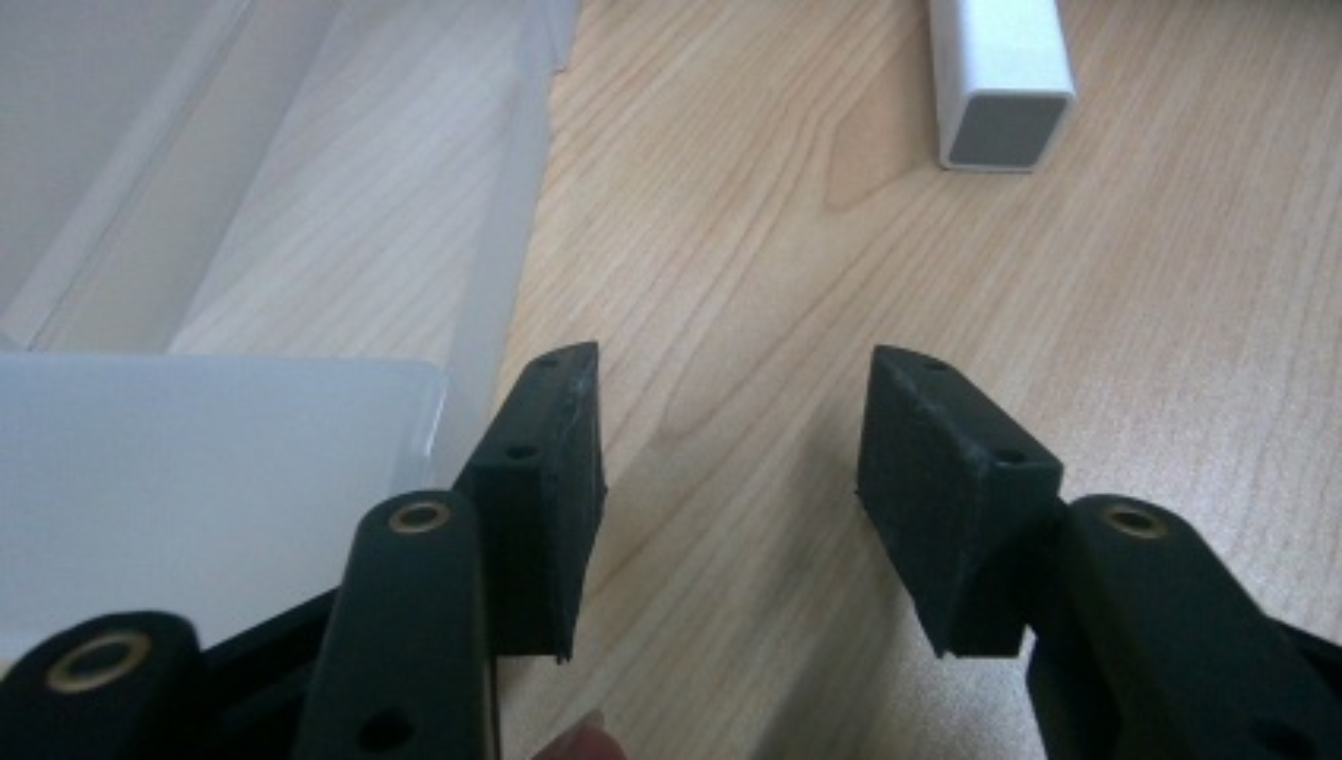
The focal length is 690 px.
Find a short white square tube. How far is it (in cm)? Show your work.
Pixel: (1001, 80)
Edge pixels: (936, 89), (1072, 80)
Apparent span = sqrt((1072 - 936)**2 + (89 - 80)**2) = 136 px
Real span ~ 2.5 cm
Depth = focal length * real span / apparent span = 690 * 2.5 / 136 = 12.7 cm
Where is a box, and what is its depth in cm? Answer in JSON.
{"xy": [238, 239], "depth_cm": 15.1}
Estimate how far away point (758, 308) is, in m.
0.130
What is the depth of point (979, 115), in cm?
12.8
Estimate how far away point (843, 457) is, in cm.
11.5
